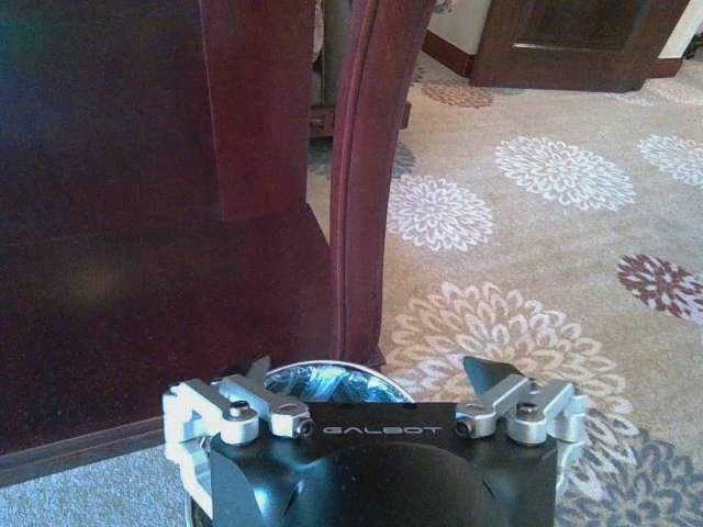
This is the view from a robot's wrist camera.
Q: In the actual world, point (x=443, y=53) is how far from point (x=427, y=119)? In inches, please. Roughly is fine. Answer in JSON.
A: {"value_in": 28}
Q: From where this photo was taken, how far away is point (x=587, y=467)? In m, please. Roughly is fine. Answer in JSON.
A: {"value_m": 0.65}
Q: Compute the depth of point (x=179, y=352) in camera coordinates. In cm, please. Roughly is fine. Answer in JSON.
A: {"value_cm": 66}
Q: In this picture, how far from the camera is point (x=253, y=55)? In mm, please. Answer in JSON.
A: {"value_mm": 702}
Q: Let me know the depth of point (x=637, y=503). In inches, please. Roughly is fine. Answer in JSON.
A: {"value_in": 25}
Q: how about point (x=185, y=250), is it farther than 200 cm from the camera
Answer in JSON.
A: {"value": false}
